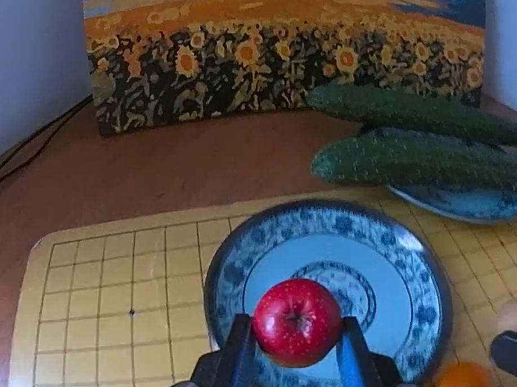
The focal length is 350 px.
With the gripper camera view in mind, would the red apple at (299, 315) be narrower than 4 centimetres?
Yes.
Consider the red apple. Is the blue-patterned plate at (380, 272) to its right or its left in the image?
Right.
